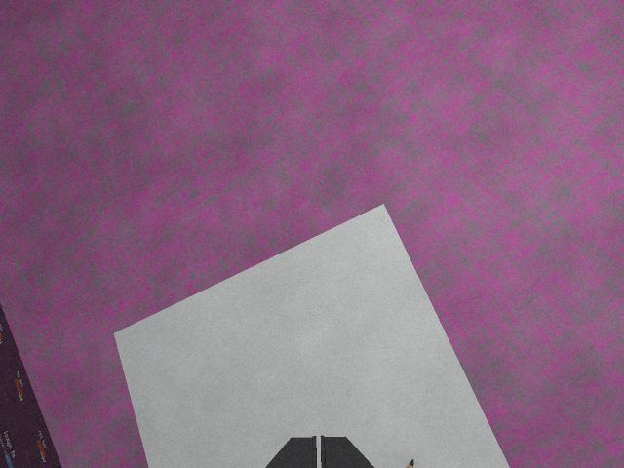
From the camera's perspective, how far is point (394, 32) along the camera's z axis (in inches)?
15.25

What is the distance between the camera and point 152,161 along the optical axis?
43.2cm

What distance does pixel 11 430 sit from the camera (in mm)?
1262

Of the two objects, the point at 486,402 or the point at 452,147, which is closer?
the point at 486,402

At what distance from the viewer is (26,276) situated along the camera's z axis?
44.8cm

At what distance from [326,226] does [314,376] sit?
117 millimetres

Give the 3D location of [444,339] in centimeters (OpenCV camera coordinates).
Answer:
(9.5, 7.6, 33.0)

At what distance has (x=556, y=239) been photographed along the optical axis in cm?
32.3

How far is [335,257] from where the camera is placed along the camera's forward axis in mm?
364

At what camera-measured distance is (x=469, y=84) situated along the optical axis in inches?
14.21

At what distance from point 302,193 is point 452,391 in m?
0.189

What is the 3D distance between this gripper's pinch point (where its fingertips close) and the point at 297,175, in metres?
0.303

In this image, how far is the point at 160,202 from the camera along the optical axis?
1.382ft

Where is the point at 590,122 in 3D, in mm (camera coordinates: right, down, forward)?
(200, -80, 331)

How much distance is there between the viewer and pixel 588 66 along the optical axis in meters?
0.339

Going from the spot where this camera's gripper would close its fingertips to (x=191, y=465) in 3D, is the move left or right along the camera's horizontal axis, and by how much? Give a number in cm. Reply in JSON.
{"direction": "left", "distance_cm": 9.7}

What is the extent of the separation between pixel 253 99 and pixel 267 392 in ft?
0.822

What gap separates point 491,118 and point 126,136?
13.02 inches

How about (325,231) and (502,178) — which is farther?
(325,231)

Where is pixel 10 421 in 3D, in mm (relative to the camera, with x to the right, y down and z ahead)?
(-829, 516, 1268)

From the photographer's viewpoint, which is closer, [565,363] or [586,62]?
[565,363]

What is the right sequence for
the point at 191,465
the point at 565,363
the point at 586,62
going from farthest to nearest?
the point at 191,465 → the point at 586,62 → the point at 565,363

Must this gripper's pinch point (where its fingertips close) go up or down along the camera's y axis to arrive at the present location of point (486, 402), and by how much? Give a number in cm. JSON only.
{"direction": "down", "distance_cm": 6.8}

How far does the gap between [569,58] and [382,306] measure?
9.10 inches

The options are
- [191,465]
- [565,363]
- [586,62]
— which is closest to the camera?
[565,363]

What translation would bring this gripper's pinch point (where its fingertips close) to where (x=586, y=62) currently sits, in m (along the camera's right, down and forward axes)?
(0.200, -0.174, 0.238)

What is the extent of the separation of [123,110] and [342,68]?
0.724 ft
